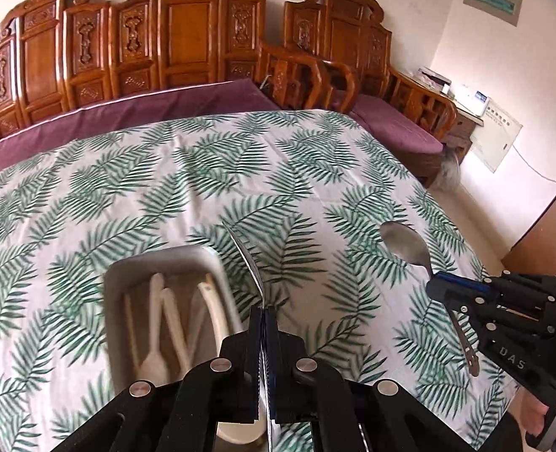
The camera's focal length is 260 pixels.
Input: How far away from the viewer does pixel column 361, row 269 sit in inches?
Output: From the lens, pixel column 361, row 269 is about 13.4 inches away.
Input: Estimate how far from the lens pixel column 273, row 286 is. Measure in inches.
Output: The range from the camera to pixel column 273, row 286 is 11.8 inches.
Input: For pixel column 229, row 211 and pixel column 301, row 137, which is farther from the camera?
Output: In this photo, of pixel column 229, row 211 and pixel column 301, row 137, the more distant one is pixel column 301, row 137.
Input: hey which is further back, pixel column 112, row 62 or pixel column 380, row 352
Output: Comparing pixel column 380, row 352 and pixel column 112, row 62, the more distant object is pixel column 112, row 62.
